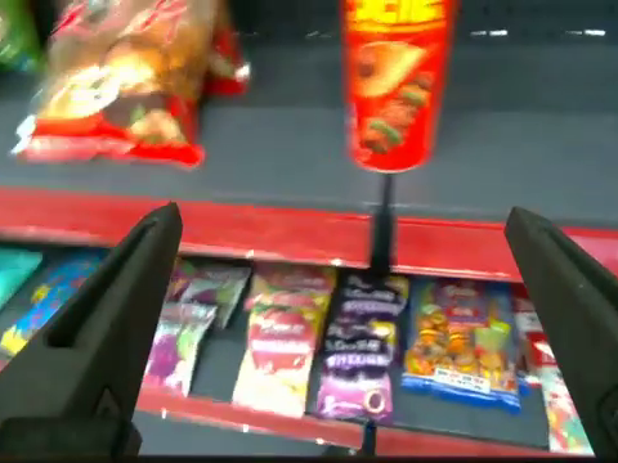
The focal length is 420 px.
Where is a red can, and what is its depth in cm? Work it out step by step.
Pixel: (397, 80)
Opposite edges: (346, 86), (442, 86)
Apparent span = 442 − 346 = 96 px
Actual span ≈ 6.5 cm
Distance from the camera = focal length × actual span / apparent span = 420 × 6.5 / 96 = 28.4 cm
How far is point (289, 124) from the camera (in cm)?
39.6
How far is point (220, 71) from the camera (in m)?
0.439
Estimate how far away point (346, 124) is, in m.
0.384
